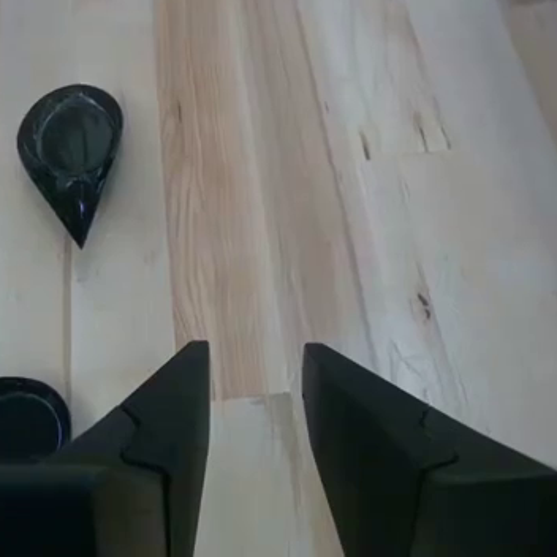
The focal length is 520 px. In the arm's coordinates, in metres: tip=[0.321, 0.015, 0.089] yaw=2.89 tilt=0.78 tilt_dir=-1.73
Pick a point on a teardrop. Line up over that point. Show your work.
Teardrop: pixel (73, 146)
Where the gripper would land: (255, 425)
Error right in the image ≈ -0.080 m
Error up in the image ≈ 0.123 m
Image right, in the arm's axes = (cos(yaw), sin(yaw)) = (cos(2.89), sin(2.89)) = (-0.969, 0.249)
Image up, in the arm's axes = (-sin(yaw), cos(yaw)) = (-0.249, -0.969)
Move = error right × image right + error up × image up = -0.080 × (-0.969, 0.249) + 0.123 × (-0.249, -0.969) = (0.047, -0.139) m
New position = tip + move = (0.321, 0.015) + (0.047, -0.139) = (0.368, -0.124) m
Distance to move = √(0.047² + (-0.139)²) = 0.147 m
Lined up already (within 0.02 m)? 0.147 ≥ 0.02, so no
